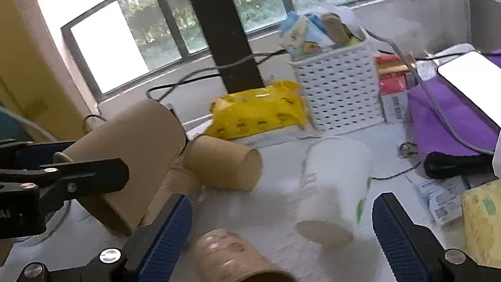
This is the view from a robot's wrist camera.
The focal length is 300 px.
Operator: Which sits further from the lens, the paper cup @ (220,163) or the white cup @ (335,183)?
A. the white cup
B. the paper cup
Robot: B
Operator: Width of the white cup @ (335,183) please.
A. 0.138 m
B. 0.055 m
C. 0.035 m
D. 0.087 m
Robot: B
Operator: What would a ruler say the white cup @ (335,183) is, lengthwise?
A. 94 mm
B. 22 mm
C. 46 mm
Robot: A
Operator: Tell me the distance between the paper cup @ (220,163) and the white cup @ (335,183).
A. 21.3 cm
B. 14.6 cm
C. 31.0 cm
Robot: B
